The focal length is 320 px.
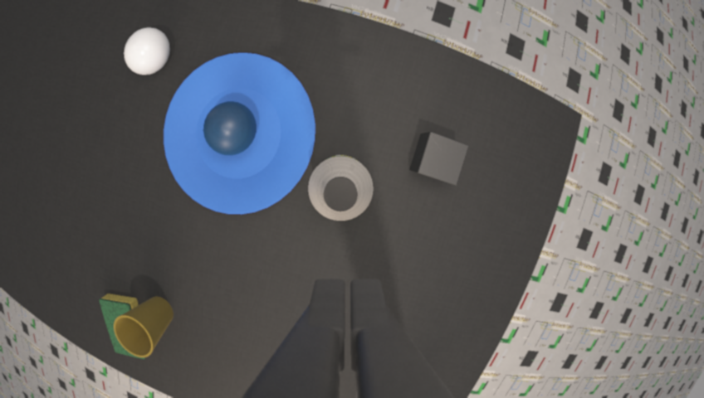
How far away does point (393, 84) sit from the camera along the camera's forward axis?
15.72 inches

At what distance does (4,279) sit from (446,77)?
1.024 metres

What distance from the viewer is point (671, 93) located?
1.187 meters

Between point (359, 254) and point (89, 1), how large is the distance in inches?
25.23

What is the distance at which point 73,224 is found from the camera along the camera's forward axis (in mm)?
412

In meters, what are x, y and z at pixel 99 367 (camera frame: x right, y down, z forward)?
(-1.539, 1.028, 1.334)

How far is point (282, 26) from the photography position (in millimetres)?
382

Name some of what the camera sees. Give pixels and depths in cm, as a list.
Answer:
- bottle (340, 188): 27.9 cm
- ball (229, 128): 33.4 cm
- cube (438, 157): 36.5 cm
- sponge (112, 312): 40.9 cm
- cup (149, 319): 36.9 cm
- plate (270, 148): 40.3 cm

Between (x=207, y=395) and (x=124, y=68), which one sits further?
(x=207, y=395)

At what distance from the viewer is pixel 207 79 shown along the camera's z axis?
378 millimetres

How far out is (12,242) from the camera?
0.412 meters

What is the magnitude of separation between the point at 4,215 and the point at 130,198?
0.421m

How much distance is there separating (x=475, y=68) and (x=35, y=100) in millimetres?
768

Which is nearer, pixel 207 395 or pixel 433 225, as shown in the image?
pixel 433 225

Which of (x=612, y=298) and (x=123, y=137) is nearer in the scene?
(x=123, y=137)

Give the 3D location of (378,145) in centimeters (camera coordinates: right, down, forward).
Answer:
(3.5, -6.9, 41.1)

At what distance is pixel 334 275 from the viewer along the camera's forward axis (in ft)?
1.431

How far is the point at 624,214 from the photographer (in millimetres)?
1283
